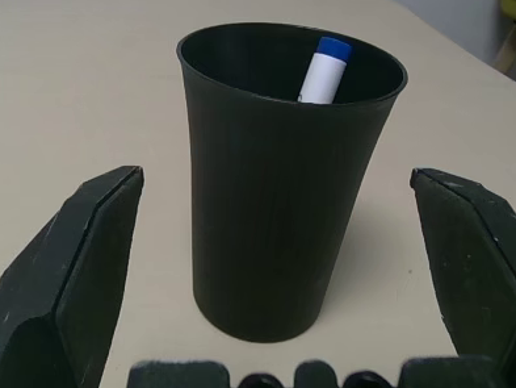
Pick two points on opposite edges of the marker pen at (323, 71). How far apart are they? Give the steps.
Real size ≈ 1.4 cm
Endpoints: (308, 66), (340, 78)
Size in pixels = √((340 - 308)² + (78 - 66)²) = 34 px
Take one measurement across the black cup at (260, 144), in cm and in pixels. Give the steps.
Real size ≈ 12.9 cm
Endpoints: (199, 308), (305, 28)
Size in pixels = √((305 - 199)² + (308 - 28)²) = 299 px
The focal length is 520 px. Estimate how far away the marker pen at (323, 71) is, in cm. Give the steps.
Distance from the camera = focal length · real size / size in pixels = 520 · 1.4 / 34 = 21.4 cm
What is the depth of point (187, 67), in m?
0.169
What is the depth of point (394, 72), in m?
0.188
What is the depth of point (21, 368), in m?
0.073
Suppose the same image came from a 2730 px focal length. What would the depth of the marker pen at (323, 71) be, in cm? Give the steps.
Distance from the camera = focal length · real size / size in pixels = 2730 · 1.4 / 34 = 112.4 cm
